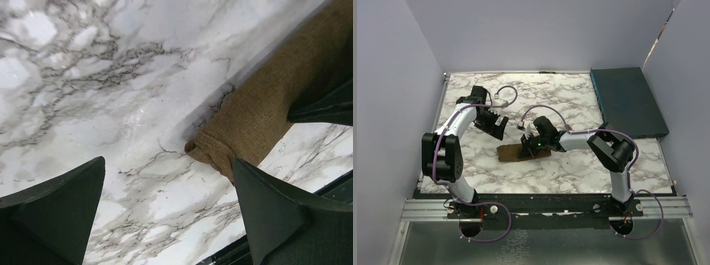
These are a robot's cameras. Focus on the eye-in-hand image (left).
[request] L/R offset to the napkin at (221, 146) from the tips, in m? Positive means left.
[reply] -0.046
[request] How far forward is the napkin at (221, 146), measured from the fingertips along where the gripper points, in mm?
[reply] 40
